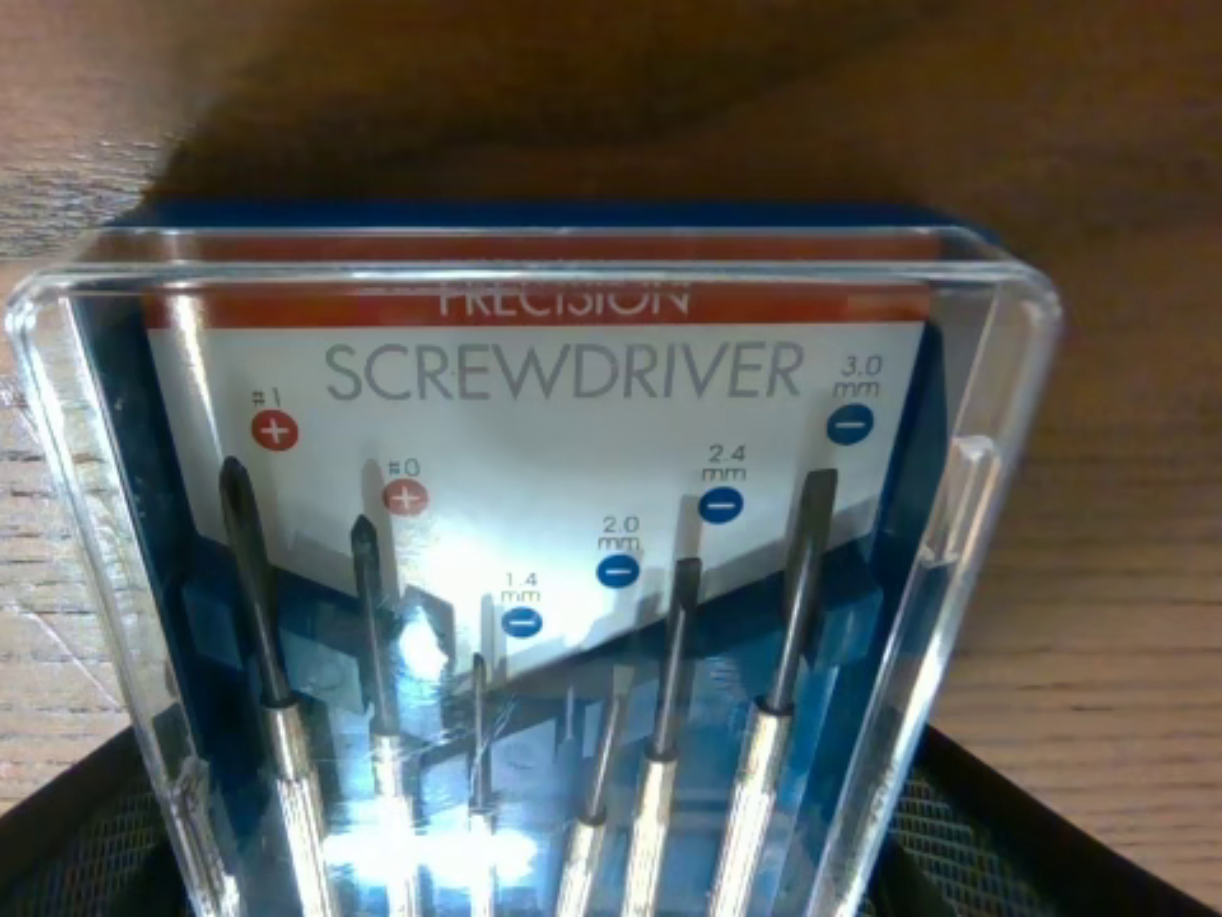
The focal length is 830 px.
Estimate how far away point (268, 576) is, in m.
0.076
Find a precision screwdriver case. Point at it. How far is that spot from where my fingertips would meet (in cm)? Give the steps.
Where the fingertips would meet: pixel (512, 758), depth ~ 9.5 cm
Precision screwdriver case: pixel (530, 475), depth ~ 7.3 cm
Ahead = object depth - fingertip depth = 7.3 - 9.5 = -2.2 cm
Right of the fingertips ~ 0.2 cm
Down from the fingertips ~ -3.3 cm
Total distance = sqrt(ahead**2 + right**2 + down**2) = sqrt((-2.2)**2 + 0.2**2 + (-3.3)**2) = 4.0 cm
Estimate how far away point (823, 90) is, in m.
0.063
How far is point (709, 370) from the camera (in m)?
0.069
